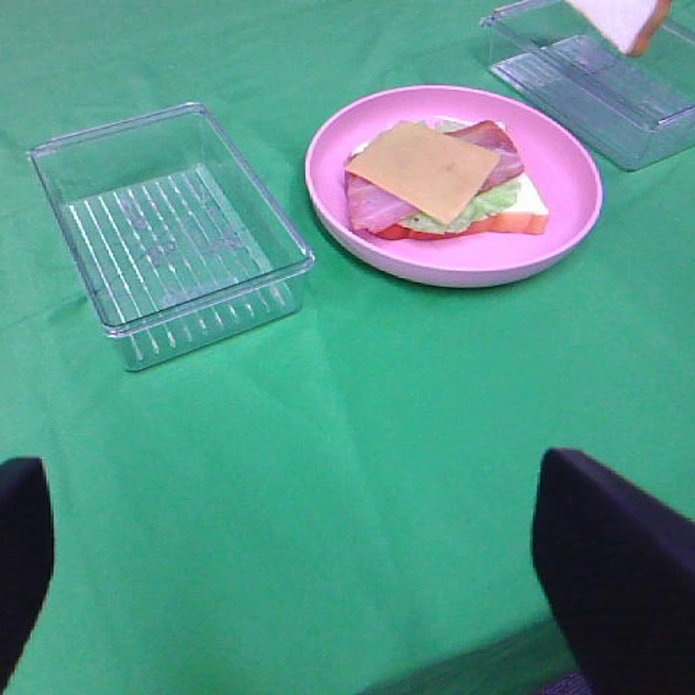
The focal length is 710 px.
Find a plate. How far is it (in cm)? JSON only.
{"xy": [488, 259], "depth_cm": 49.7}
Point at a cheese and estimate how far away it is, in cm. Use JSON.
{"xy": [433, 170], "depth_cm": 51.9}
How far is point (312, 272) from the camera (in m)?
0.494
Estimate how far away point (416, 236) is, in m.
0.501
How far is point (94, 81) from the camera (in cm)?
64.5
